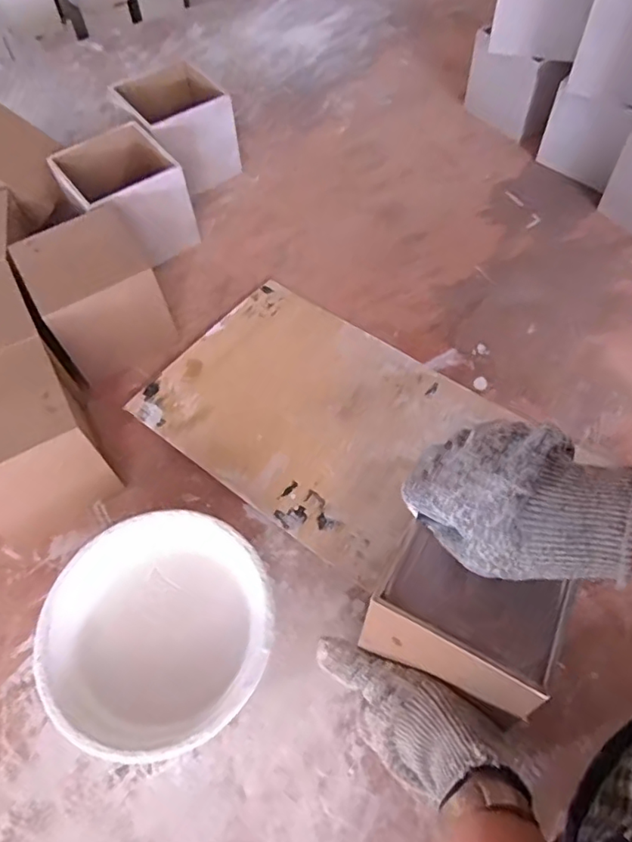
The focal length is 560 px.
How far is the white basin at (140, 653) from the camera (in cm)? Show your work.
Edges: (153, 511), (153, 763)
Real size ≈ 19.6 cm
Apparent size = 763 - 511 = 252 px
Depth = focal length * real size / apparent size = 560 * 19.6 / 252 = 43.6 cm
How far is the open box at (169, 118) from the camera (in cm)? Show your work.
Edges: (151, 72), (236, 176)
Real size ≈ 17.4 cm
Apparent size = sqrt((236 - 151)^2 + (176 - 72)^2) = 134 px
Depth = focal length * real size / apparent size = 560 * 17.4 / 134 = 72.7 cm
